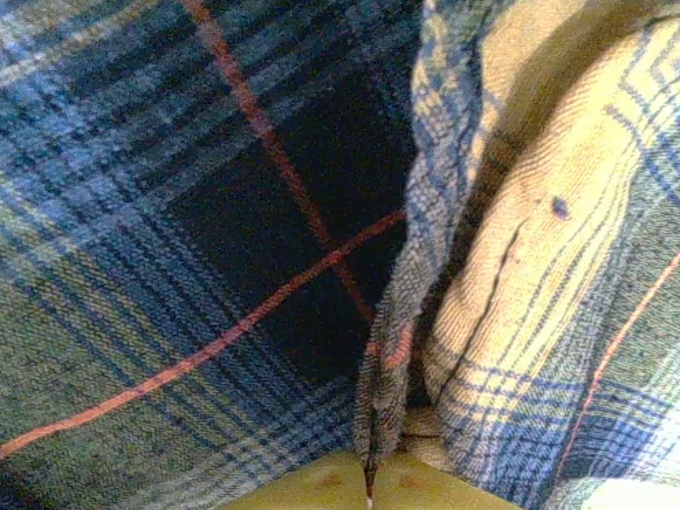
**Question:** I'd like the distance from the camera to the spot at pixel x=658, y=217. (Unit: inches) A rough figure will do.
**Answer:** Roughly 4 inches.

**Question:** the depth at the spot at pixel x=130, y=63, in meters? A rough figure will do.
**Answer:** Roughly 0.06 meters.

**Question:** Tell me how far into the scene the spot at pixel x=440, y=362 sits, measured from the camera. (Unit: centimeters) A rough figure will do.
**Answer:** Roughly 9 centimeters.

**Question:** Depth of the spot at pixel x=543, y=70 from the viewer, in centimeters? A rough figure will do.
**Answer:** Roughly 8 centimeters.

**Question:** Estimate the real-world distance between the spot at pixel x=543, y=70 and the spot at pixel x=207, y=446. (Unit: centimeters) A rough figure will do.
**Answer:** Roughly 8 centimeters.

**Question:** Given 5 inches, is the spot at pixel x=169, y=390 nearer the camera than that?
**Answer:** Yes.

